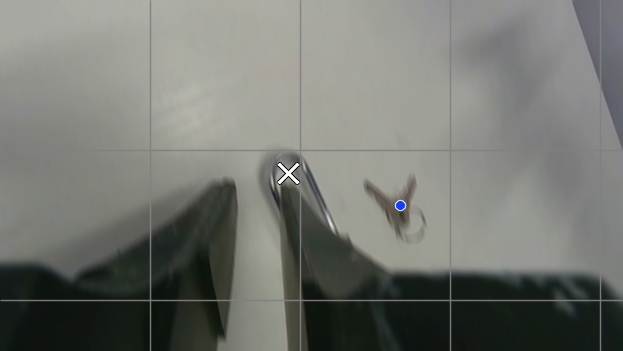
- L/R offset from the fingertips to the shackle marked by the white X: Right: 1.2 cm
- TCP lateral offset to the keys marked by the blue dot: Right: 7.4 cm
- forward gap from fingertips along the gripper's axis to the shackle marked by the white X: 2.7 cm
